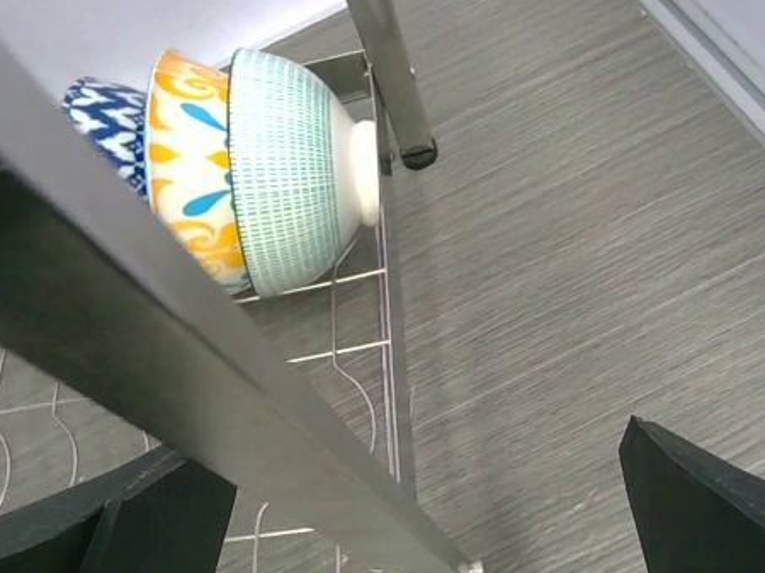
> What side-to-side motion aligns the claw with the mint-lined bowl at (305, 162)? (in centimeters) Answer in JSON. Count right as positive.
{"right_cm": -5}
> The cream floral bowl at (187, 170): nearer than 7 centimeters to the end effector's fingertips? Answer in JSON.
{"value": false}
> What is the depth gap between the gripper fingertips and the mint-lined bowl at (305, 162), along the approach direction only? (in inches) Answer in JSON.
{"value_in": 6}
